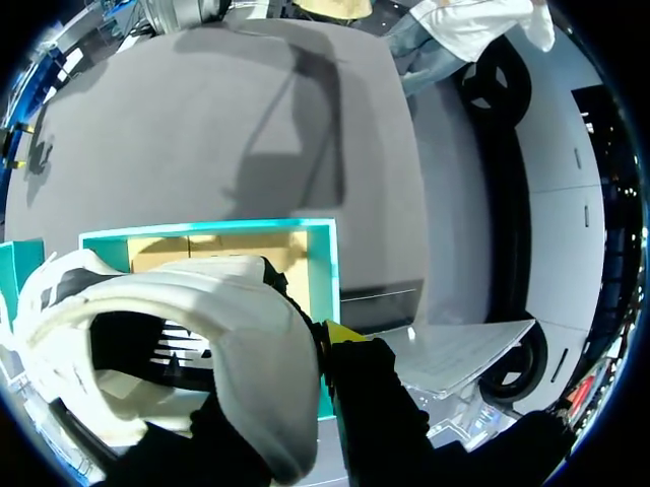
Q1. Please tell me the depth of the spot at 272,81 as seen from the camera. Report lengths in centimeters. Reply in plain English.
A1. From the viewpoint of this photo, the spot at 272,81 is 35.9 cm away.

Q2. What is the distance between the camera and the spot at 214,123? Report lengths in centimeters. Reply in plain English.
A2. The z-distance from the camera to the spot at 214,123 is 33.5 cm.

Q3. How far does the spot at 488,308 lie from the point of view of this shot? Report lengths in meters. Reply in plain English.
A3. The camera is separated from the spot at 488,308 by 1.506 m.

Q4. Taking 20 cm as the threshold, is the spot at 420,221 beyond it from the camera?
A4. Yes

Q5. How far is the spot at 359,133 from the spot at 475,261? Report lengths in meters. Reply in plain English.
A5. As the crow flies, the spot at 359,133 to the spot at 475,261 is 1.636 m.

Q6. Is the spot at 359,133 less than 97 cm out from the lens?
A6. Yes

